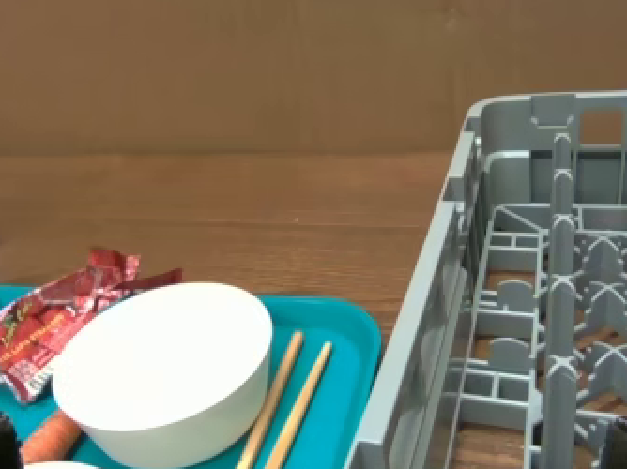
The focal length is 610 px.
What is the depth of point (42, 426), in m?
0.331
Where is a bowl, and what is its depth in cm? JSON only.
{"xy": [160, 374], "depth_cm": 32.8}
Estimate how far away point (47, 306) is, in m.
0.427
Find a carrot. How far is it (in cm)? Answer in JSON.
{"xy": [47, 445], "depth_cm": 31.9}
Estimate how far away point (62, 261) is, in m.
0.547
